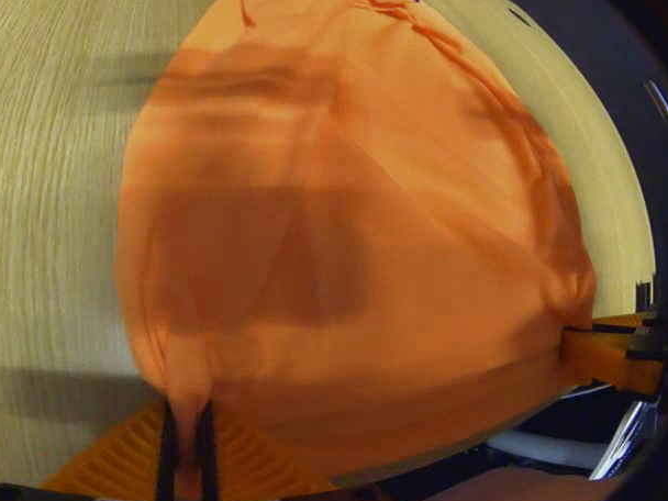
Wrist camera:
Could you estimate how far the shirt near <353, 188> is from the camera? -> Close to 17.4 cm.
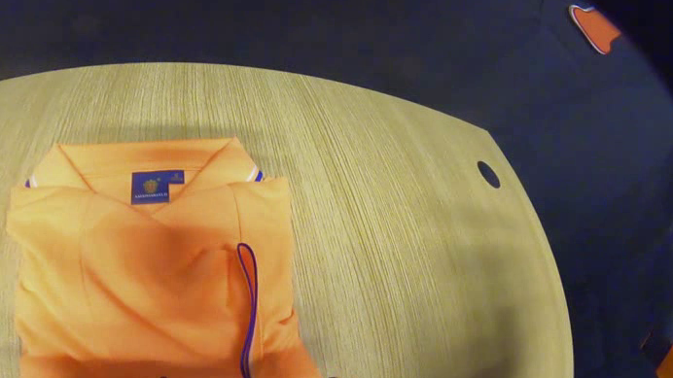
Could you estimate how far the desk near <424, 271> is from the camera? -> Close to 27.9 cm.
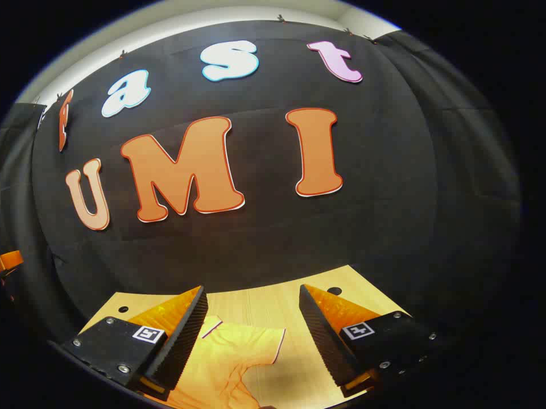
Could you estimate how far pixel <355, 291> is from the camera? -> Close to 50.4 cm.
